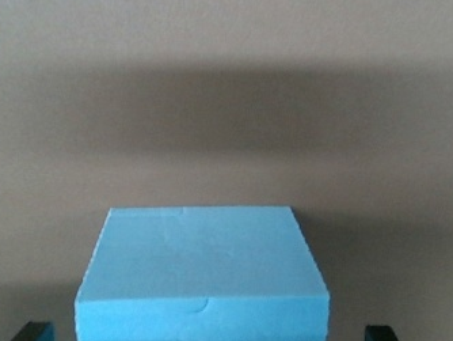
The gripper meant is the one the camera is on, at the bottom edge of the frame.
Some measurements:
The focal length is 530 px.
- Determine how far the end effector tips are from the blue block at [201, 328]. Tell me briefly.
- Looks like 4.1 centimetres.
